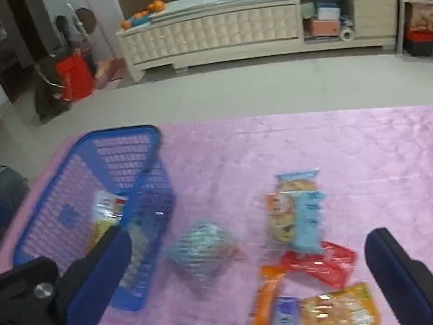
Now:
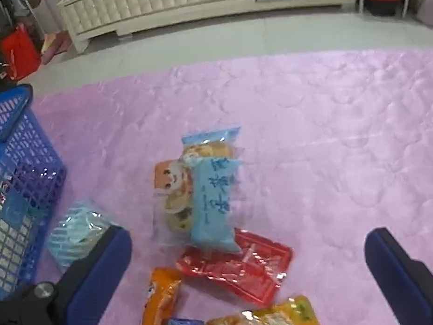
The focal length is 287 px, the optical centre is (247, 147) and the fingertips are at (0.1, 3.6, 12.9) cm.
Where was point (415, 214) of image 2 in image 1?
out of view
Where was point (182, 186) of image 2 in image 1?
[288, 209]
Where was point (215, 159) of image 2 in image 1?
[310, 192]
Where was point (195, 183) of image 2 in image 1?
[297, 207]
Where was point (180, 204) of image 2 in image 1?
[286, 221]
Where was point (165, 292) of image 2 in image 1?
[275, 281]
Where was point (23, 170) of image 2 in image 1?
[145, 194]
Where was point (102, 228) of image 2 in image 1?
[226, 238]
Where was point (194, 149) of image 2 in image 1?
[289, 184]
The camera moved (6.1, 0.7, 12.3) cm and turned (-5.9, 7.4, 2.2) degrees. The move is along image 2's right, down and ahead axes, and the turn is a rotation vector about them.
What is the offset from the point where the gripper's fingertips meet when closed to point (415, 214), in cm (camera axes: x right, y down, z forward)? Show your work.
In image 1: out of view, so can't triangulate
Depth by eye ≈ 22.9 cm
Right of the camera ≈ 15.7 cm
Down from the camera ≈ 6.2 cm
Offset = (right, down, depth) - fingertips = (15.7, 6.2, 22.9) - (0.1, 3.6, 12.9) = (15.6, 2.6, 10.0) cm
Between the fingers? no
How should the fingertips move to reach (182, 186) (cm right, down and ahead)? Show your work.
In image 1: (288, 209)
Lens distortion: small
Corrected for the turn = (288, 209) rotated by (5.9, -7.4, -2.2) degrees = (252, 177)
Shift in x = 252 - 182 = 70 px
Pixels from centre = 252 - 247 = 5 px
Depth = (focal length × move right - pixels from centre × move ahead) / shift = (287 × 6.1 - 5 × 12.3) / 70 = (1750.7 - 61.5) / 70 = 1689.2 / 70 = 24.1 cm
Right of the camera = (x - centre x) × depth / focal length = (182 - 247) × 24.1 / 287 = -5.5 cm
Down from the camera = (y - centre y) × depth / focal length = (186 - 147) × 24.1 / 287 = 3.3 cm
Offset = (right, down, depth) - fingertips = (-5.5, 3.3, 24.1) - (0.1, 3.6, 12.9) = (-5.6, -0.3, 11.2) cm
Between the fingers? no
